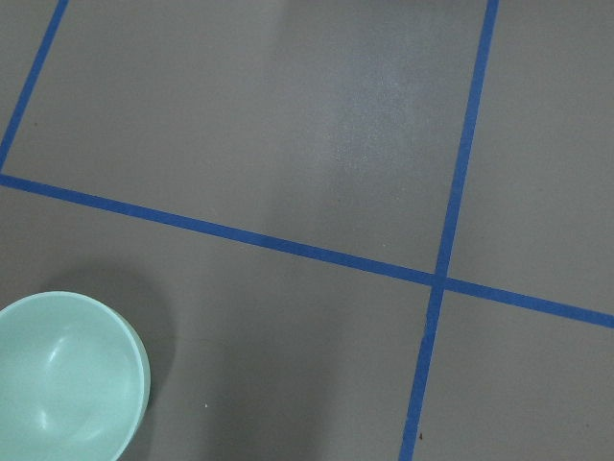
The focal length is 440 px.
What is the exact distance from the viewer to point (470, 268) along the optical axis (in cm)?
36.3

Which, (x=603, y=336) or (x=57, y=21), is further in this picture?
(x=57, y=21)

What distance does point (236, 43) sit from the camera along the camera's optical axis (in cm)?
40.9

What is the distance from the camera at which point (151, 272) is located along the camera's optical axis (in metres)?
0.372

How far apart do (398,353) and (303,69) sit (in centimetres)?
26.0

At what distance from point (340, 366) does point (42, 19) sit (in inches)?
16.69

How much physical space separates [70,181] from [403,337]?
1.036 feet

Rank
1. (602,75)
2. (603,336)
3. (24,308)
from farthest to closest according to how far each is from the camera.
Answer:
(602,75) > (603,336) > (24,308)

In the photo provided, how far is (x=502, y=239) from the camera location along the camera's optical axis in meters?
0.366

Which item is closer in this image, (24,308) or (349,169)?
(24,308)

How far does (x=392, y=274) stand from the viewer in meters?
0.364

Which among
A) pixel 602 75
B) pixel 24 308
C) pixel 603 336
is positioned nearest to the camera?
pixel 24 308

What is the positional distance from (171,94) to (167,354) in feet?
0.750

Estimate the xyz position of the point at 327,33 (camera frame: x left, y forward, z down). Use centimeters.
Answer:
(-1.9, 40.7, -18.0)

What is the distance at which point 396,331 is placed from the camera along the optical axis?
0.356 m

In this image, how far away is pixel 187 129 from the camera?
0.395m

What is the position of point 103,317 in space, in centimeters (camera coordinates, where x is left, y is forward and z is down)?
(15.1, 32.7, 6.5)

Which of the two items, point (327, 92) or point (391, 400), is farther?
point (327, 92)

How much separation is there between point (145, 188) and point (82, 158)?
66 mm

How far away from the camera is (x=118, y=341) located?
347mm

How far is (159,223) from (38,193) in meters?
0.114

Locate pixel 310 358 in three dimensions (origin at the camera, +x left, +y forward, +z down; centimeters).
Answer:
(-0.3, 35.4, 10.4)

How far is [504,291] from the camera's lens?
0.358 metres
